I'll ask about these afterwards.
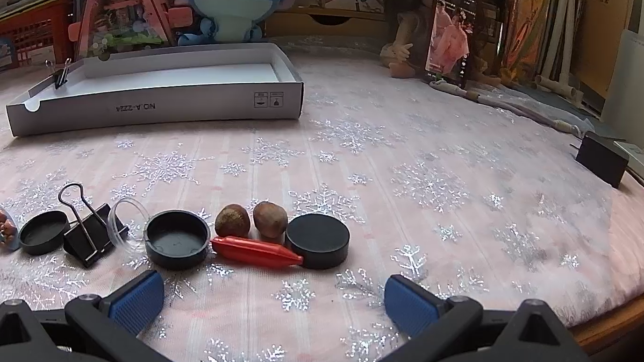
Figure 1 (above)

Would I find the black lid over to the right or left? Left.
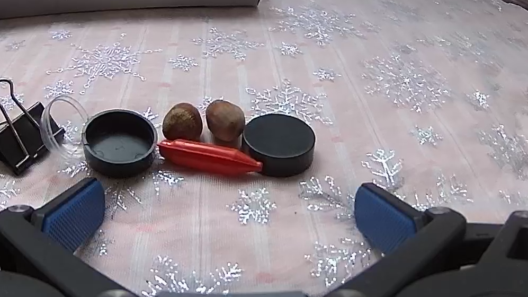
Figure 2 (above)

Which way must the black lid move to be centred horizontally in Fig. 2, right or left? Right.
